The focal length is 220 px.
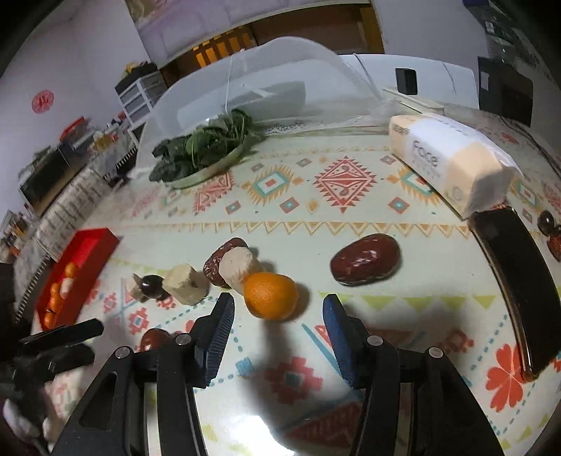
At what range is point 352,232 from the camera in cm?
18.0

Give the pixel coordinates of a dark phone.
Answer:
(508,277)

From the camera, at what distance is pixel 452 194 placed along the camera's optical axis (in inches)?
5.77

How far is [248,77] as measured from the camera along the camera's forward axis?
1.266ft

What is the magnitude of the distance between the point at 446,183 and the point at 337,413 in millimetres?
206

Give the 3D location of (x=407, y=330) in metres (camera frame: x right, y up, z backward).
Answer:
(0.086, -0.058, -0.113)

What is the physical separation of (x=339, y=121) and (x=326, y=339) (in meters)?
0.317

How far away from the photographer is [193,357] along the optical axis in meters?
0.070

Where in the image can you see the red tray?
[84,254]

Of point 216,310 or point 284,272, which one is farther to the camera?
point 284,272

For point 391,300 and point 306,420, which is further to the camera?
point 391,300

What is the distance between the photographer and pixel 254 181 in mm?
280

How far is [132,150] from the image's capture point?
1.336m

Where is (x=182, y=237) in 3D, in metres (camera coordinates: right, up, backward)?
(-0.116, 0.005, -0.247)

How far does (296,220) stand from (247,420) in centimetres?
17.7

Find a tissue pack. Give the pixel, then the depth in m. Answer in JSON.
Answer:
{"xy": [452, 159], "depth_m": 0.131}

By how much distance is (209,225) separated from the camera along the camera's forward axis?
9.71 inches

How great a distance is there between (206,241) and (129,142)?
5.679ft

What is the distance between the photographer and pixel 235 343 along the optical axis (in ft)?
0.471

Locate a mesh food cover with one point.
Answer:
(280,70)

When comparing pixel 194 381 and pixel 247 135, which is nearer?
pixel 194 381

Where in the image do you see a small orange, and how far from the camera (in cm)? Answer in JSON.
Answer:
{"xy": [270, 295], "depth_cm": 12.7}
